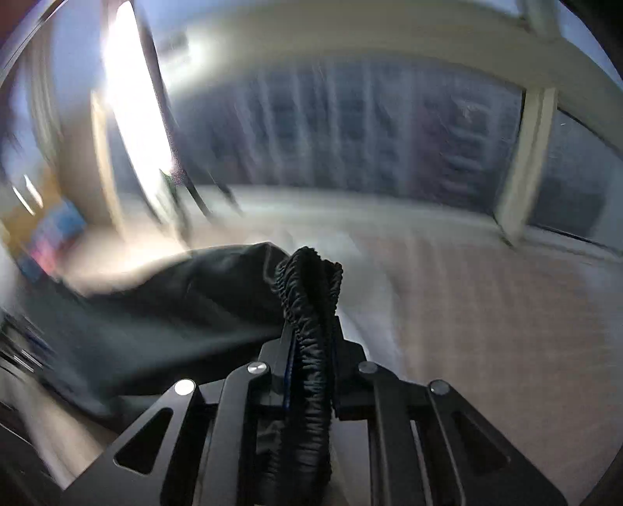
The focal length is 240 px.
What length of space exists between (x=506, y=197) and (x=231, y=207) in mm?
612

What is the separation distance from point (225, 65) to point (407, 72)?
0.29 m

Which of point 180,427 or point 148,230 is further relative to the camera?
point 148,230

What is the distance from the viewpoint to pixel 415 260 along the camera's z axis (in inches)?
14.51

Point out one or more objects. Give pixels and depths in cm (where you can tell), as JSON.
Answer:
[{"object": "dark cloth", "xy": [175, 304]}, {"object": "black ruched cuff", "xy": [312, 304], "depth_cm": 10.3}, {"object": "checked bed cover", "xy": [487, 311], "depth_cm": 27.7}]

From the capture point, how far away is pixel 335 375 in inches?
2.90

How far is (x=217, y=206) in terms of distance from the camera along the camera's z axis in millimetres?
549

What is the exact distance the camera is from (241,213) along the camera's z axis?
52.1cm

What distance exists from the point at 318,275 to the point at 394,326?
0.22m

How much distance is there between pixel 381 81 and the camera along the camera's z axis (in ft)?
0.98

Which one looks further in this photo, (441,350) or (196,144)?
(196,144)

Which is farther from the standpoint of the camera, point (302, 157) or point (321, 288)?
point (302, 157)

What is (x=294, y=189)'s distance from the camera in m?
0.49

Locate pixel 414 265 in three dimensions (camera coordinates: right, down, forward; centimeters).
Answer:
(16.5, 0.8, 36.1)

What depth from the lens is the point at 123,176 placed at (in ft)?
1.71

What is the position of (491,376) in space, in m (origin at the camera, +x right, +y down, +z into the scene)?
(0.222, 0.145, 0.209)

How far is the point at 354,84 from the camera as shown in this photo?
31.5 cm

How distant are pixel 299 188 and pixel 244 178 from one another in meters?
0.13
